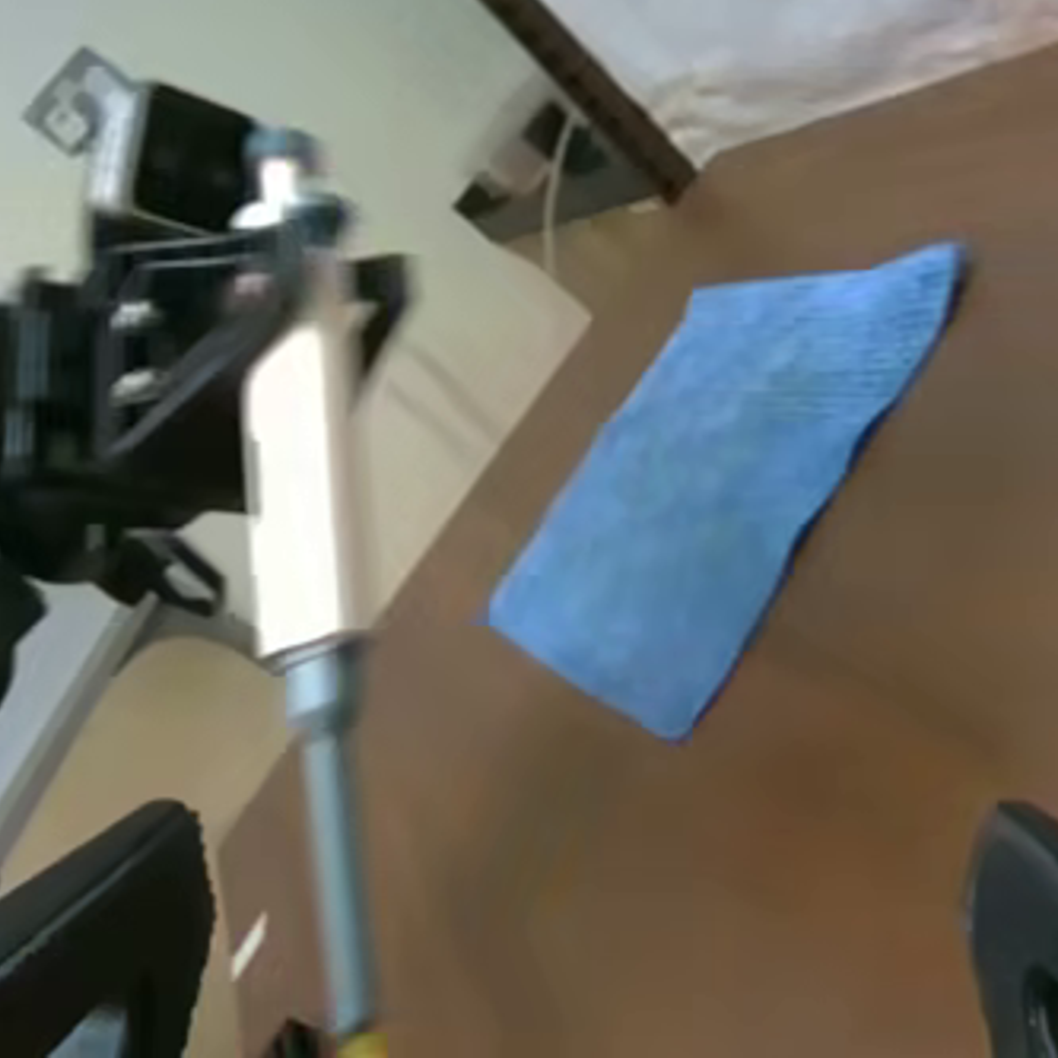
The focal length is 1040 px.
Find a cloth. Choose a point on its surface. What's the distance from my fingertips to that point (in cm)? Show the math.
Where the fingertips would meet: at (588, 813), depth ≈ 9.9 cm
Cloth: at (735, 487), depth ≈ 61.3 cm
Forward = object depth - fingertip depth = 61.3 - 9.9 = 51.4 cm
Right of the fingertips ≈ 8.8 cm
Down from the fingertips ≈ -3.4 cm
Total distance = sqrt(forward^2 + right^2 + down^2) = sqrt(51.4^2 + 8.8^2 + (-3.4)^2) = 52.3 cm
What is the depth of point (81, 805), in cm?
140.1
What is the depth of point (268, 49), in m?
1.658
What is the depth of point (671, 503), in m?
0.662
